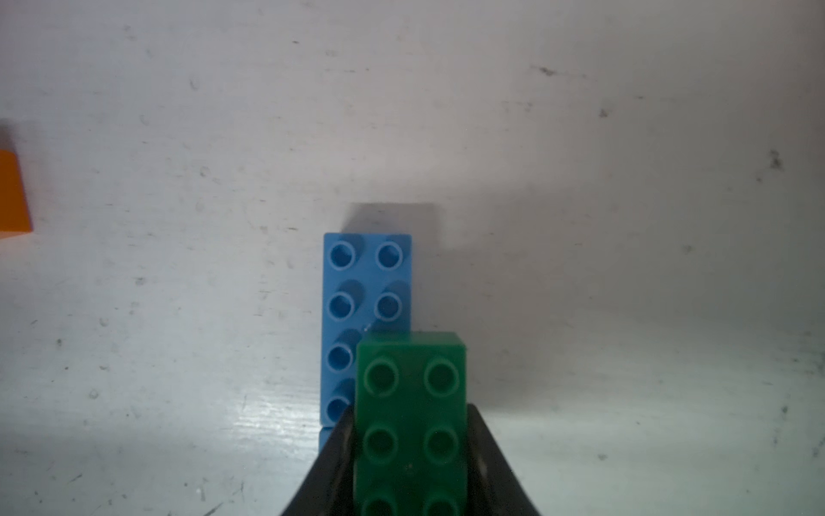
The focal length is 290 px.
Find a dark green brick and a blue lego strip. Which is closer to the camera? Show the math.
Dark green brick: at (410, 382), depth ~ 8.1 cm
Blue lego strip: at (368, 264), depth ~ 10.3 cm
Compare the depths: 8.1 < 10.3
Answer: dark green brick
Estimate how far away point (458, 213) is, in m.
0.12
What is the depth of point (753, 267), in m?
0.12
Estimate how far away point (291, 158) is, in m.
0.12
